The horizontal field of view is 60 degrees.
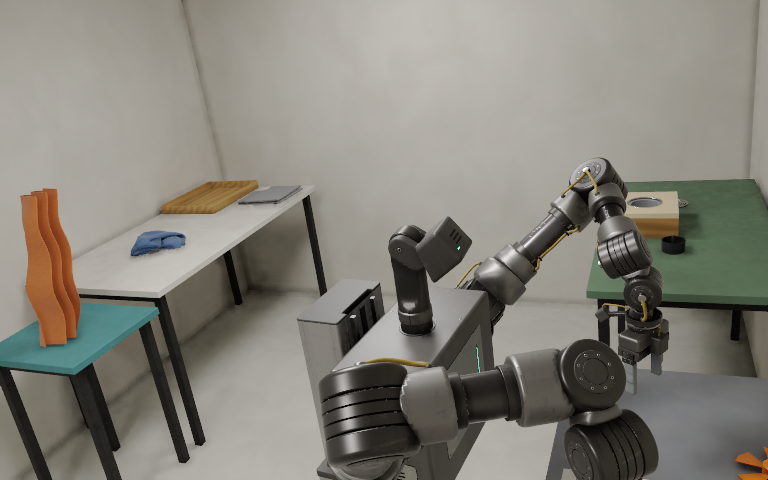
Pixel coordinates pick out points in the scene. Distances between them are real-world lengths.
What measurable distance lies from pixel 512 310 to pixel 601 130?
112.5cm

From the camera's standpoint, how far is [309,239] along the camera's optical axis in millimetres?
4282

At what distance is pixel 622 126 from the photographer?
3.329 m

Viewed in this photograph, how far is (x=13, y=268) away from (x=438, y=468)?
2.516 metres

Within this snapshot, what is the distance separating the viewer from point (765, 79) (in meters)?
2.755

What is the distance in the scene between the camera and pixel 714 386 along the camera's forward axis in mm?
1614

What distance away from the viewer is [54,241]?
2465mm

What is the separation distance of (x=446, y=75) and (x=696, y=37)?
122.0 centimetres

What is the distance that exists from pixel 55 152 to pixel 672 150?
300.7cm

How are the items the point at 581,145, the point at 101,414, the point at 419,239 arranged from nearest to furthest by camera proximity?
the point at 419,239
the point at 101,414
the point at 581,145

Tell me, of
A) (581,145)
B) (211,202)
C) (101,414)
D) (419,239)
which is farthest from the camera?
(211,202)

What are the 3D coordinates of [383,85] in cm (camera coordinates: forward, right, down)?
(370.4, -0.3, -86.8)

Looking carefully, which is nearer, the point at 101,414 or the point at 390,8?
the point at 101,414

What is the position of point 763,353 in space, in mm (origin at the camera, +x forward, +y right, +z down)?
(2753, 1585, 474)

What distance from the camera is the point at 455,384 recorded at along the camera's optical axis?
694mm

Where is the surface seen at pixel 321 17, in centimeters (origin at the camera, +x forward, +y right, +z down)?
(368.5, -34.9, -124.4)

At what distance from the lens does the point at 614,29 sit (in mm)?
3176

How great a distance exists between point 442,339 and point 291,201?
101.80 inches

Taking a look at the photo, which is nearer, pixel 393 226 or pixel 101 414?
pixel 101 414

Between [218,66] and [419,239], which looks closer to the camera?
[419,239]

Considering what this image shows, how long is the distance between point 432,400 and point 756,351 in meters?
2.805

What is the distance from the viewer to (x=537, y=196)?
362.5cm

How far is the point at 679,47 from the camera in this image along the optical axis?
3.105m
